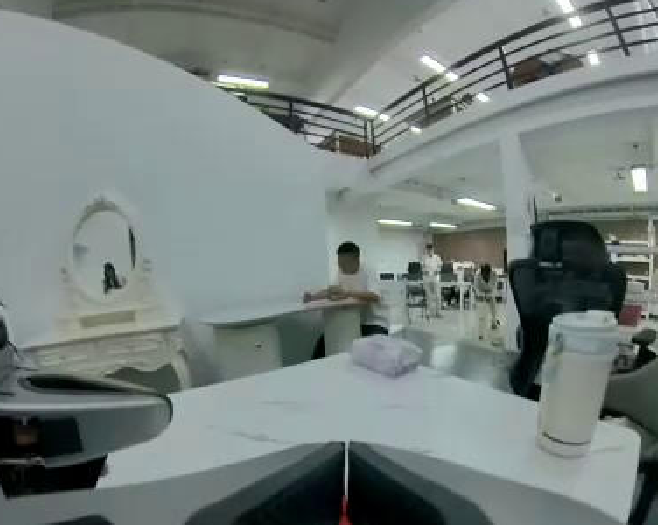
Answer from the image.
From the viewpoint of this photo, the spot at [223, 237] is 1.98 m away.
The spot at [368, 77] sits 6.17 m from the camera.
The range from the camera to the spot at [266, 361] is 1.55 m.
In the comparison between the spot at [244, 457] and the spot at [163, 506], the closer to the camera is the spot at [163, 506].
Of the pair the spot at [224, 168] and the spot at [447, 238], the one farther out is the spot at [447, 238].
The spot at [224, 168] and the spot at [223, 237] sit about 0.54 m from each other.
